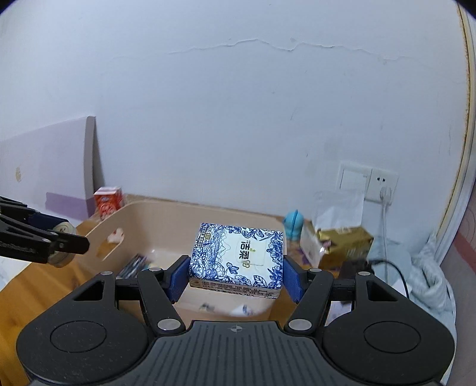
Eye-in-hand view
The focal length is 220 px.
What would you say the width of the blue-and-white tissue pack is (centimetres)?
Probably around 5.2 centimetres.

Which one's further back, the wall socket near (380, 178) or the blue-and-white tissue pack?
I'd go with the wall socket.

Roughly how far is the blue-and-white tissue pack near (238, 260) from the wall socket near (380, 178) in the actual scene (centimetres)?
Around 51.0 centimetres, point to point.

